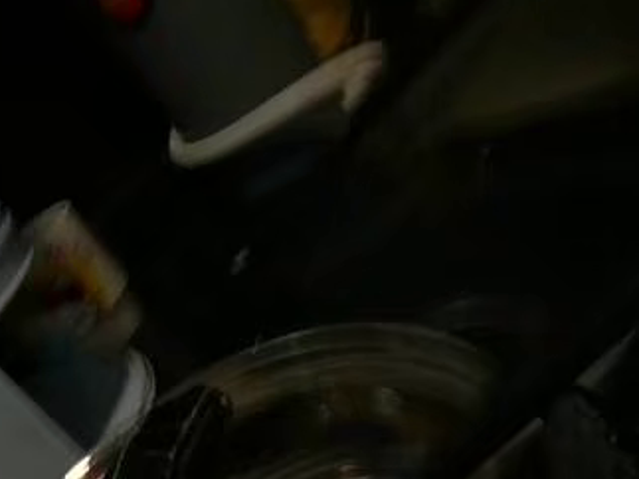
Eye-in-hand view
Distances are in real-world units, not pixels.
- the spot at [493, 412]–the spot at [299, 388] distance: 4 in
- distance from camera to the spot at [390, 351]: 8 in
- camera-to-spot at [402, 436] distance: 8 in
